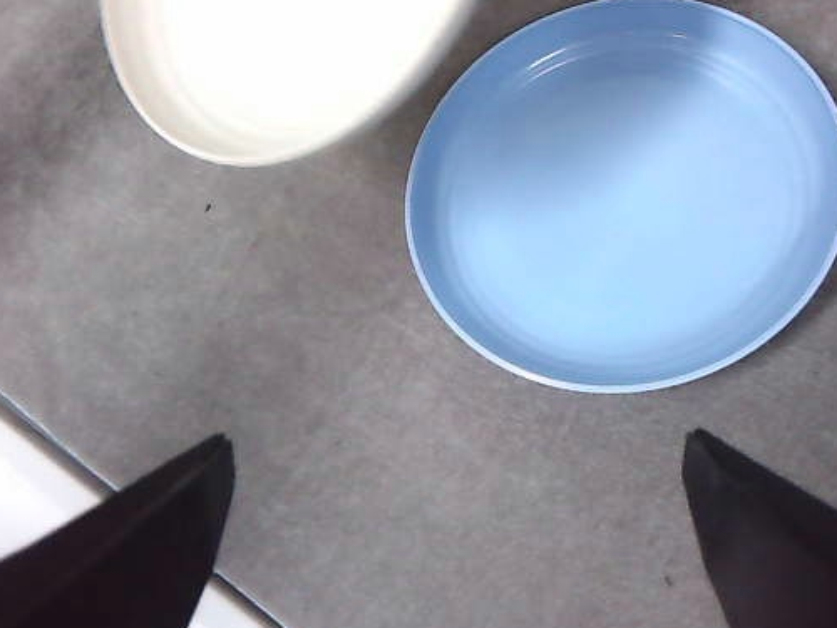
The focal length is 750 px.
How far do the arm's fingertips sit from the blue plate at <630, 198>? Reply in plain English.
It's 0.261 m.

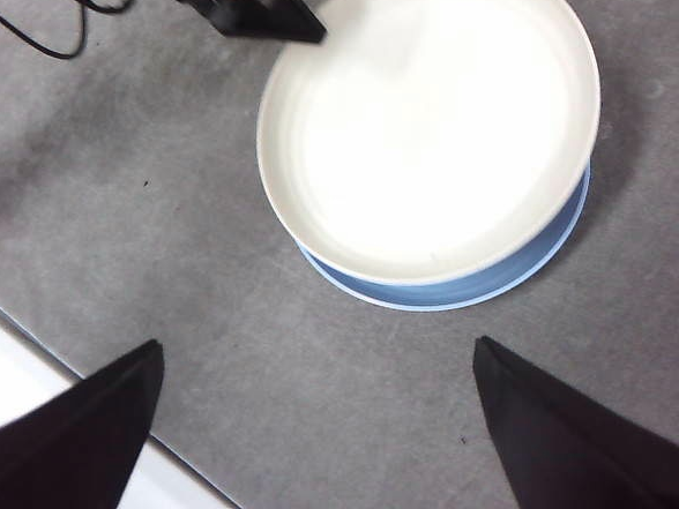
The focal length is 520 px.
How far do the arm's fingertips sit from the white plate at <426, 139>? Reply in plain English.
It's 0.233 m.

